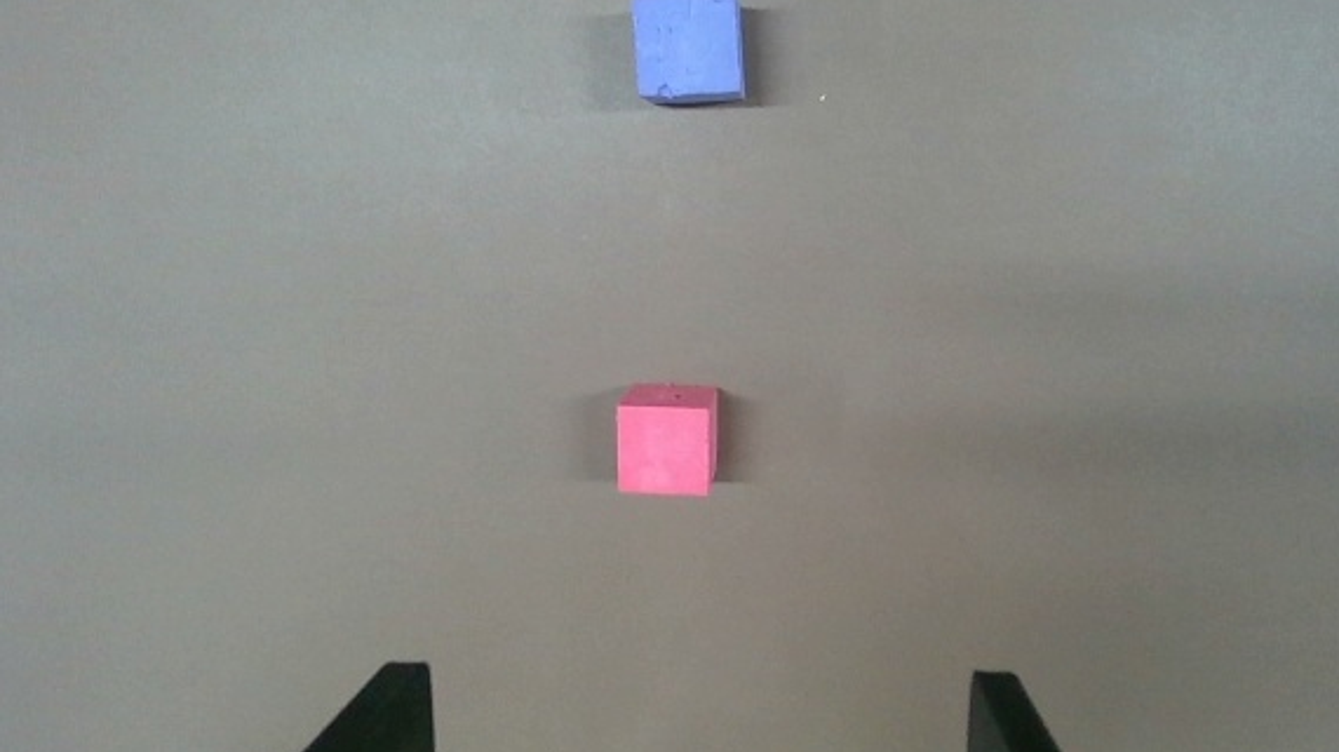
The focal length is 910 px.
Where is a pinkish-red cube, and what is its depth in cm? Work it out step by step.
Pixel: (665, 421)
Edge pixels: (668, 384), (668, 494)
Size in pixels = 494 − 384 = 110 px
Physical size ≈ 7.5 cm
Depth = focal length × physical size / size in pixels = 910 × 7.5 / 110 = 62.0 cm
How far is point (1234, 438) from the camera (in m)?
0.629
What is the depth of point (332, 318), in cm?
63.5
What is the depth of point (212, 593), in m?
0.685
